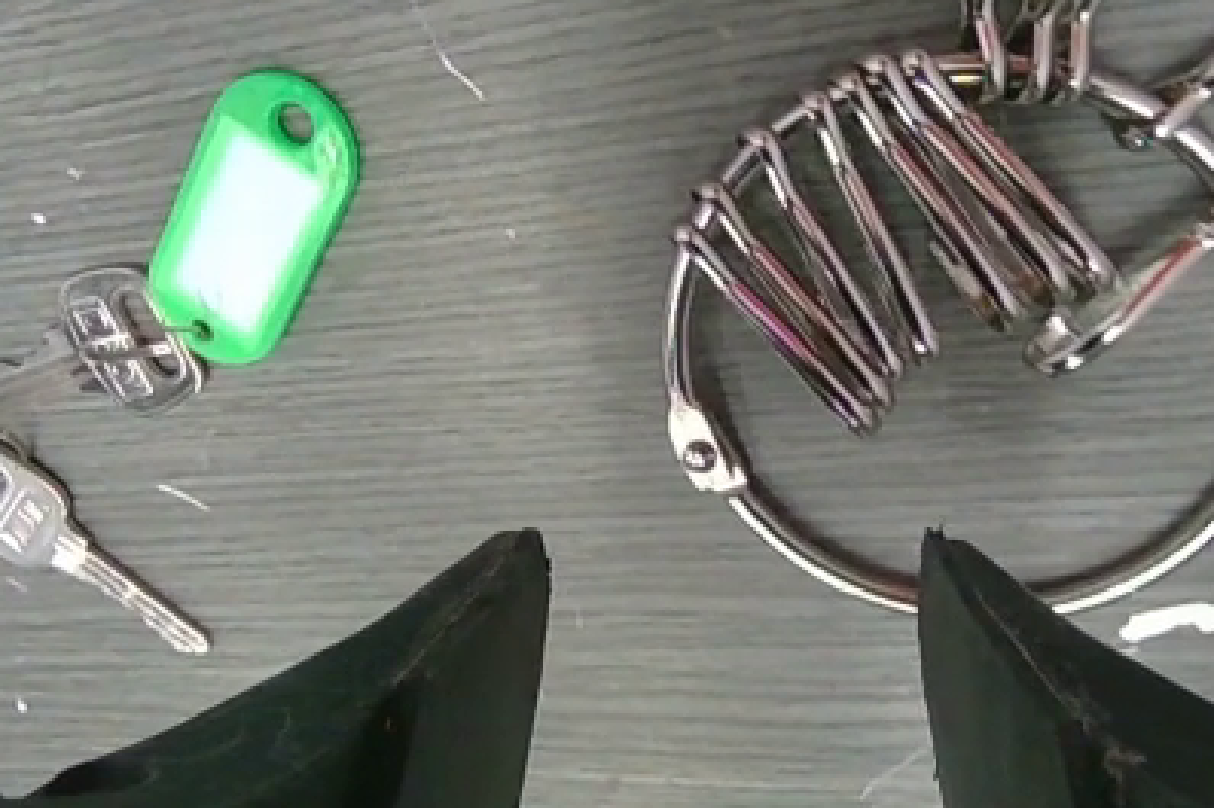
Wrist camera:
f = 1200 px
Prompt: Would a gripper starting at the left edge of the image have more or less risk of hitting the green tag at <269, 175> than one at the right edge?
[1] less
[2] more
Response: 2

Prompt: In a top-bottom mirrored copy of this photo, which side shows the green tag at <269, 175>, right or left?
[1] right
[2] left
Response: 2

